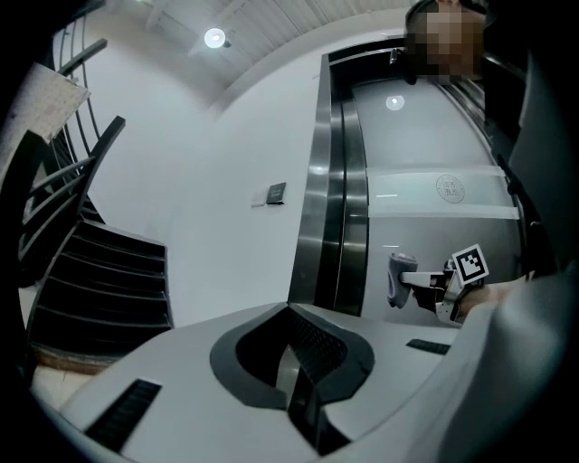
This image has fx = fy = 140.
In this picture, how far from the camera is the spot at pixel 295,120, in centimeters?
64.6 cm.

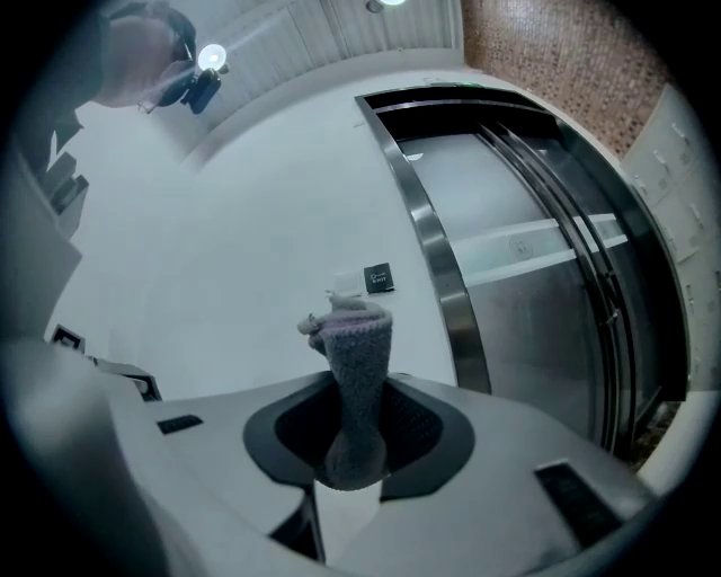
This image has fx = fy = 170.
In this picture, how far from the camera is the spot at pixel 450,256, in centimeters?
44.6 cm.

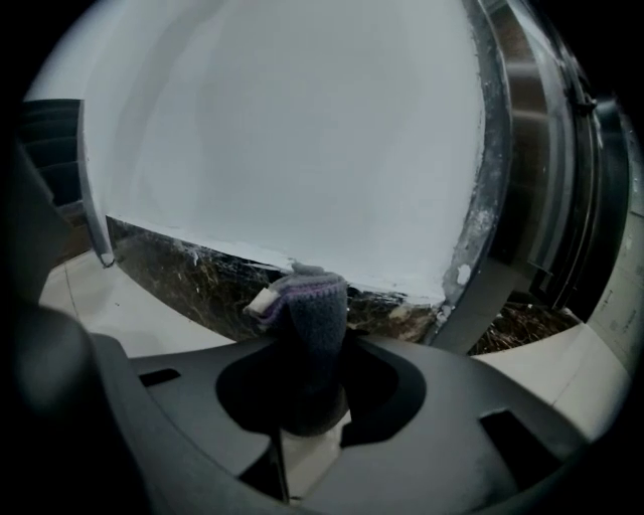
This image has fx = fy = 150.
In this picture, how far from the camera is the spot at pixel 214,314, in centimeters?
14.4 cm.

